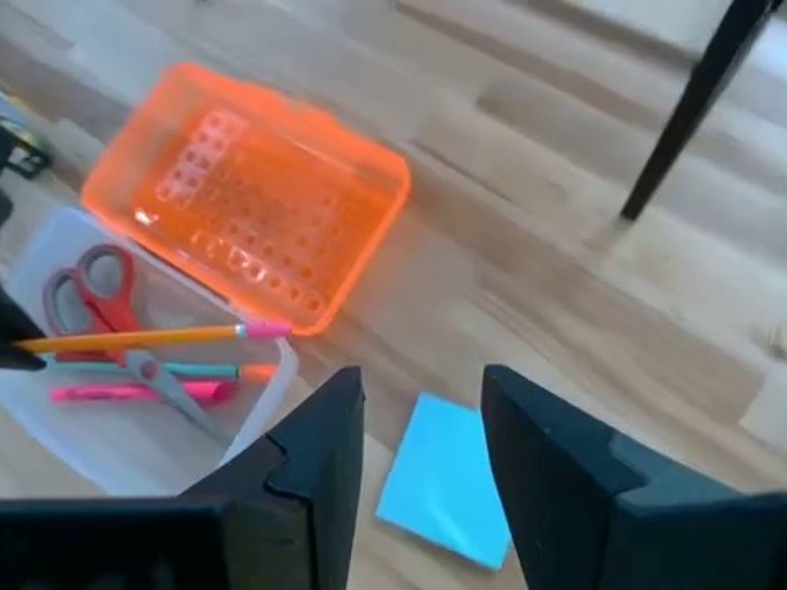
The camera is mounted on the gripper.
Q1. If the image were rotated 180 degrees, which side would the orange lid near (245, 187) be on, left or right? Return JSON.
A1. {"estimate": "right"}

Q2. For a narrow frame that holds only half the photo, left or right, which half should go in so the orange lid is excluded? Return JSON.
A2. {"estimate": "right"}

